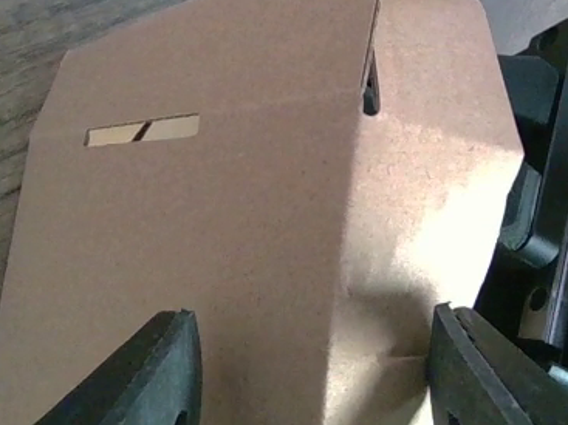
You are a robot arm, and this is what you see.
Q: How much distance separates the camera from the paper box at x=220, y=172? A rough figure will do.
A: Around 0.11 m
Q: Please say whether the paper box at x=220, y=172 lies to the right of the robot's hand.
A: No
